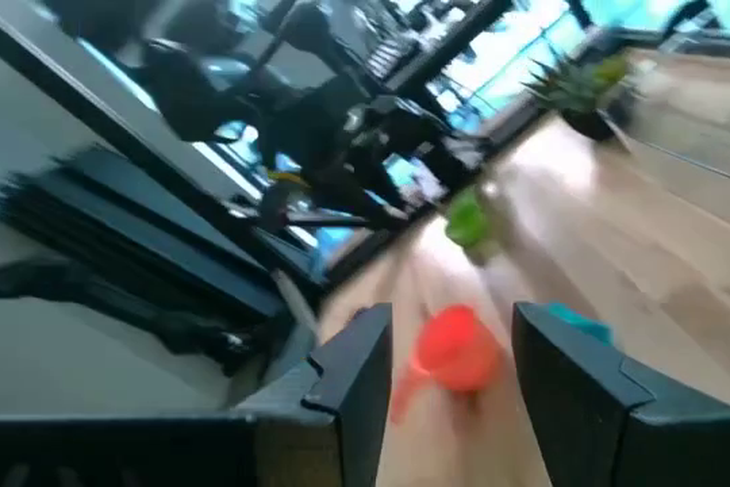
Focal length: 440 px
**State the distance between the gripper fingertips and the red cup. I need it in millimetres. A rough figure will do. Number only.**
331

